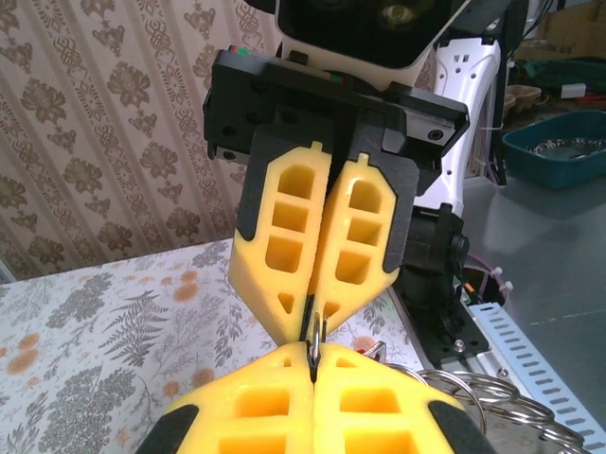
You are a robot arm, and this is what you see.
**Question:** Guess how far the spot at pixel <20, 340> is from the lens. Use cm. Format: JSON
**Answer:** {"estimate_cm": 55.8}

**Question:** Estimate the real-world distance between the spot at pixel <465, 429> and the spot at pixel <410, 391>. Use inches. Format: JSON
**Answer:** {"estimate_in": 0.5}

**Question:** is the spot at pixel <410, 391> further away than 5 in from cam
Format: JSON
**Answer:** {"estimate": false}

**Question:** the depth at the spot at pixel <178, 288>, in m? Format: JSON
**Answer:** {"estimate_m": 0.604}

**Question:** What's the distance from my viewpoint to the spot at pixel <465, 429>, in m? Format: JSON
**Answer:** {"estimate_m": 0.056}

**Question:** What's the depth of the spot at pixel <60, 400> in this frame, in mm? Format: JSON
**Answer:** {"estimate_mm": 456}

